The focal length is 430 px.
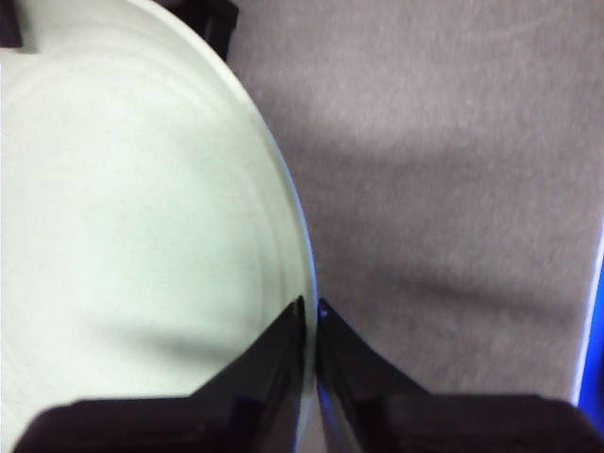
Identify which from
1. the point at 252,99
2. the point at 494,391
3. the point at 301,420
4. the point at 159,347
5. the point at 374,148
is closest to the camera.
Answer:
the point at 301,420

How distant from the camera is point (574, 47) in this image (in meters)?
0.210

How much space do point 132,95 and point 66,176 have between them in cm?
4.6

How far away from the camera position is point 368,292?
25.6 centimetres

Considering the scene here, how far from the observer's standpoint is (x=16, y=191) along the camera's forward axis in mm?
171

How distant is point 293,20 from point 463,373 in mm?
256

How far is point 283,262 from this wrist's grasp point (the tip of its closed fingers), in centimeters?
1.9

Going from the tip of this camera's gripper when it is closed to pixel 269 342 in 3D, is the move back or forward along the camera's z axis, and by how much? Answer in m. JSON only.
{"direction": "back", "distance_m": 0.031}

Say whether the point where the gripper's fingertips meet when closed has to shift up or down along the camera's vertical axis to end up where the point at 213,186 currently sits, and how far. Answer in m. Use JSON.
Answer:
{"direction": "up", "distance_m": 0.041}

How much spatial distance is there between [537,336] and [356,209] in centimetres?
11.8

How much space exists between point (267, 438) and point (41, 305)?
146 millimetres

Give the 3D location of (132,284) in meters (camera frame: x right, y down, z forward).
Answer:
(-0.069, 0.023, 0.169)

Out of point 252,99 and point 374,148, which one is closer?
point 374,148

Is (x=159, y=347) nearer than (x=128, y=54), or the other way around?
(x=128, y=54)

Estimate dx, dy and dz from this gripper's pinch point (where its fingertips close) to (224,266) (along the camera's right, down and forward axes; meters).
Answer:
(-0.030, -0.013, 0.020)

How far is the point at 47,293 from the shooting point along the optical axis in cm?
17.9

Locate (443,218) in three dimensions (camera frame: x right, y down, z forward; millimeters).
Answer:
(74, -5, 236)

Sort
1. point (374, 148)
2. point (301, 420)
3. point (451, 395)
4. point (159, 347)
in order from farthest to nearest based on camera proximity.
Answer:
point (374, 148) > point (159, 347) > point (301, 420) > point (451, 395)

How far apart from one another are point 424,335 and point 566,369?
2.64 inches

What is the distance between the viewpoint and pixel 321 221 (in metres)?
0.281

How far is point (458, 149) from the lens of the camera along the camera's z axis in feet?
0.773

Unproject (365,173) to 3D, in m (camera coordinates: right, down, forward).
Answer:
(0.035, -0.033, 0.265)

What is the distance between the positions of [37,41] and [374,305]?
20.1 centimetres

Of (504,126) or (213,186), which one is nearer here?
(213,186)

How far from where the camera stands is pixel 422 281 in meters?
0.239

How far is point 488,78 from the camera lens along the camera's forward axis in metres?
0.231

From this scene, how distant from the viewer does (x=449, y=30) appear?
9.66 inches
